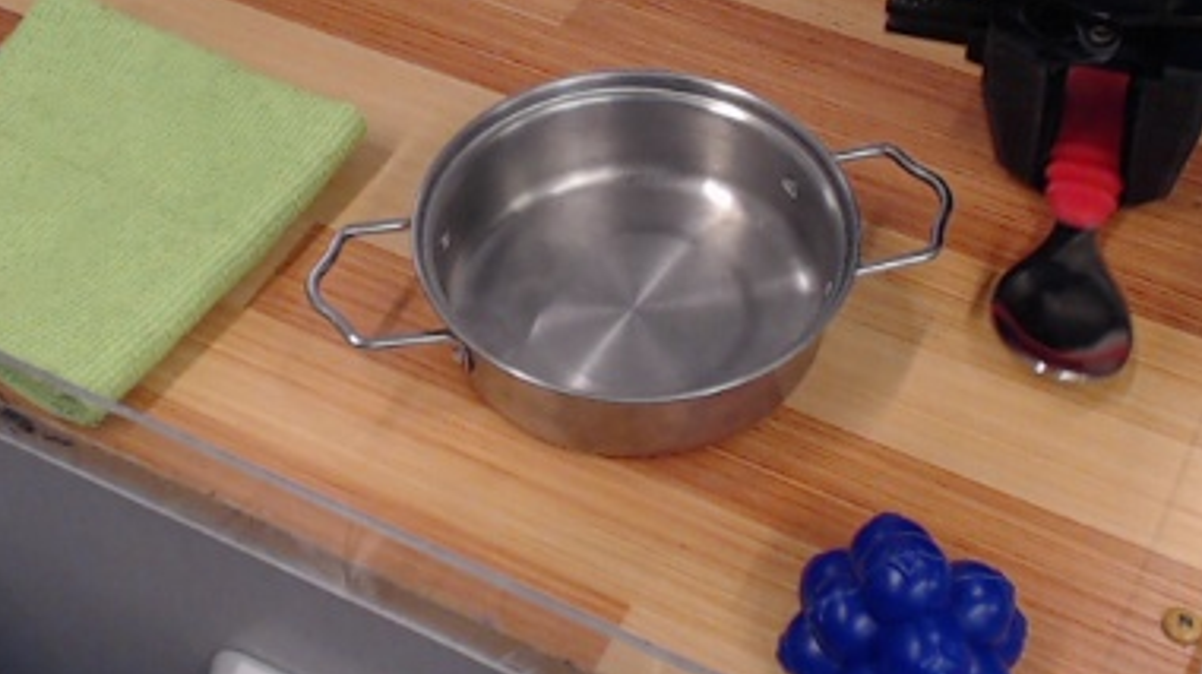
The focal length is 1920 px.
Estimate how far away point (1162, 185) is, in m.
0.450
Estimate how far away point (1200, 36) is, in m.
0.423
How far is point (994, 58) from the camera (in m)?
0.436
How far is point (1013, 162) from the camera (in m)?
0.463
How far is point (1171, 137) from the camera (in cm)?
43.6
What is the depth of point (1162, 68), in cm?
42.8
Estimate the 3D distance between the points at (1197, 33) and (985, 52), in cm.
4.6
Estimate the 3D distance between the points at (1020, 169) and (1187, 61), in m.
0.055
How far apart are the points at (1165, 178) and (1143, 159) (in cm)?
0.8
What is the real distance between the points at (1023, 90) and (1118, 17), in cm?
3.3
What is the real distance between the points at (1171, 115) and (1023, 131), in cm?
3.6
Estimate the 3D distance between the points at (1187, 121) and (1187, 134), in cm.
0.4
